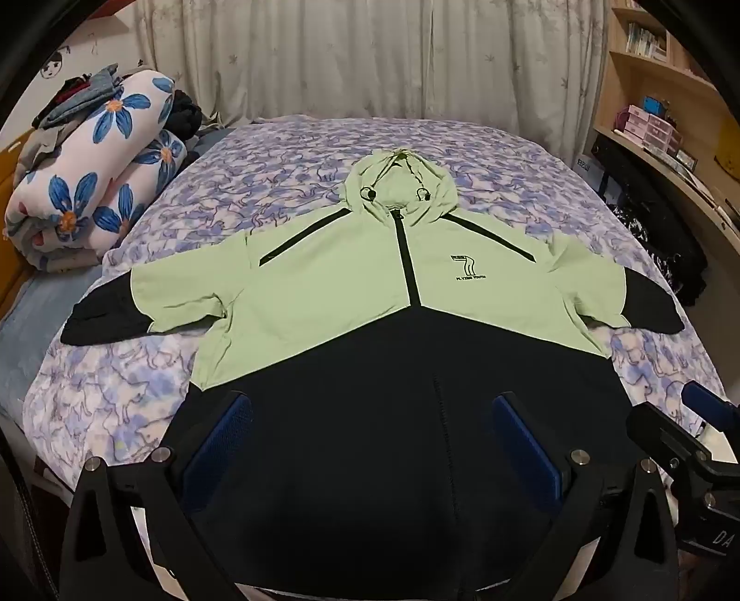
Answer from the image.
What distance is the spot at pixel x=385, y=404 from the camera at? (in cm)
~27.7 cm
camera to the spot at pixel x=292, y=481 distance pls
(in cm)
~21.5 cm
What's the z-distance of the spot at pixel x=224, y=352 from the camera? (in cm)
~31.8 cm
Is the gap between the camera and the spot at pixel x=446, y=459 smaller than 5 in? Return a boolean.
false
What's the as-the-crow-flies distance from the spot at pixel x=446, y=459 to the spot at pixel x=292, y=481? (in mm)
~145 mm
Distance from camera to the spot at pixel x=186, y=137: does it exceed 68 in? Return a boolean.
false
